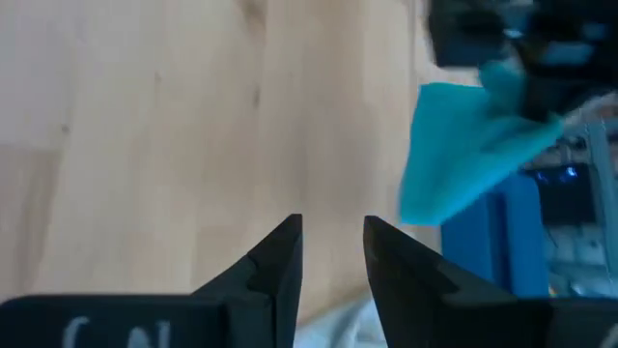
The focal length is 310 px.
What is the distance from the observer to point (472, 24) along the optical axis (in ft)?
0.525

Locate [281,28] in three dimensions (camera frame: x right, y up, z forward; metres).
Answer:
(-0.028, 0.152, 0.329)

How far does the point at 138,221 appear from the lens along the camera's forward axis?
8.98 inches

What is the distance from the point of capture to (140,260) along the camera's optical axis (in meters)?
0.225

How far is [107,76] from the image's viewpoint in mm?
229

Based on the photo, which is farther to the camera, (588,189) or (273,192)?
(588,189)

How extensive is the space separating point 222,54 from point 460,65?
0.667ft

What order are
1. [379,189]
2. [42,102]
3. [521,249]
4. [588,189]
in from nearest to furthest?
[42,102]
[379,189]
[521,249]
[588,189]

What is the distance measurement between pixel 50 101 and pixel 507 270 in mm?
641

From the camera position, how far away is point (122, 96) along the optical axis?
0.764 feet

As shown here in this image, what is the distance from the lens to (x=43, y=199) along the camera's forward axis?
0.653ft

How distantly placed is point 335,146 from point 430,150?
0.393 ft

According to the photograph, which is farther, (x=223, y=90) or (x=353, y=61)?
(x=353, y=61)

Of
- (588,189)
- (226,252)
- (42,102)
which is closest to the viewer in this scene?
(42,102)

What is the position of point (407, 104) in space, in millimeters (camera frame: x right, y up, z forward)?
(142, 96, 442)

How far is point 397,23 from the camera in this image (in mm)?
453

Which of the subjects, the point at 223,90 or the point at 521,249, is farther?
the point at 521,249

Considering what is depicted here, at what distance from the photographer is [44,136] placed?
203mm

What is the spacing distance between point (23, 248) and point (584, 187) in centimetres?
331.3

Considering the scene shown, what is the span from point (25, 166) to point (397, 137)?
0.374m

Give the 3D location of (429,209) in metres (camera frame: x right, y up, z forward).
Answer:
(0.096, -0.029, 0.247)

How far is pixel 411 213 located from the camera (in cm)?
25.3

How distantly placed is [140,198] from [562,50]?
28.8 centimetres
